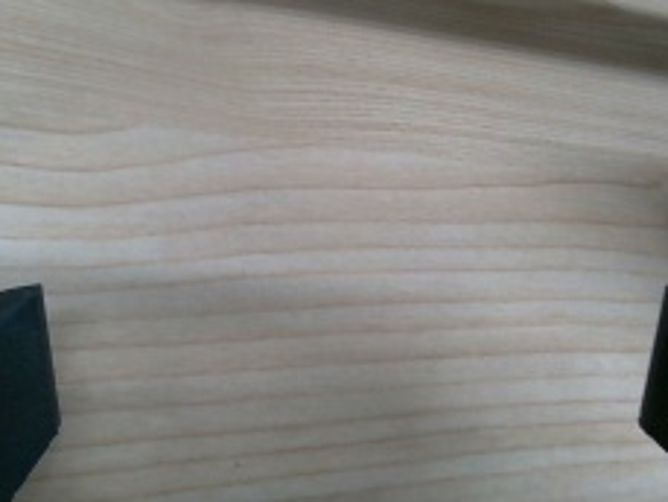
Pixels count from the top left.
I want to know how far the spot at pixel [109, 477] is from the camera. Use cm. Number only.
11.6
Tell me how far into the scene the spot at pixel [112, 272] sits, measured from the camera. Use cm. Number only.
13.7
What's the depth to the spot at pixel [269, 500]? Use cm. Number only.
12.6
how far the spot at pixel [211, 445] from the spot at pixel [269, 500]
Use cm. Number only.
1.6
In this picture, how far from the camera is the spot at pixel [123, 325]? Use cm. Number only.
13.3
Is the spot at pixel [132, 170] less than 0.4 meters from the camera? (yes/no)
Yes
